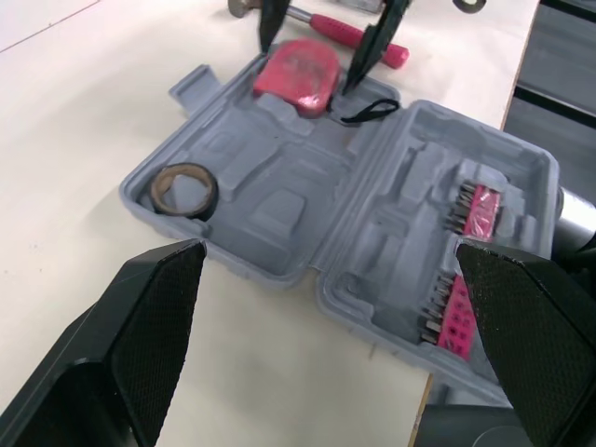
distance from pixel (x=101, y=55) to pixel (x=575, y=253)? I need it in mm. 458 mm.
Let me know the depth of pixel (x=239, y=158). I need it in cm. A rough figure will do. 25 cm.
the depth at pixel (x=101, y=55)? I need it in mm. 316 mm.
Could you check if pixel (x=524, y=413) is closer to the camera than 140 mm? Yep.
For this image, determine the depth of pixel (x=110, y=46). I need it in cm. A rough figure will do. 33 cm.
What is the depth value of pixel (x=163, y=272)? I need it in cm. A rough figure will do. 7 cm.
